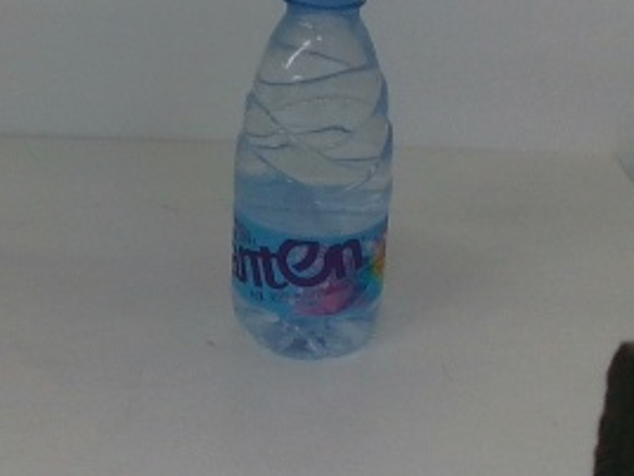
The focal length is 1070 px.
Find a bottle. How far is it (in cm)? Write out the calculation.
Location: (313, 140)
Endpoints: (238, 153), (391, 157)
Size in the image = sqrt((391 - 238)^2 + (157 - 153)^2) = 153 px
Actual size: about 6.4 cm
Distance from the camera = focal length * actual size / size in the image = 1070 * 6.4 / 153 = 44.8 cm
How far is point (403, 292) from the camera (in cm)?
51.4
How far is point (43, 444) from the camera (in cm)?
40.3
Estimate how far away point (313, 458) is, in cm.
40.2
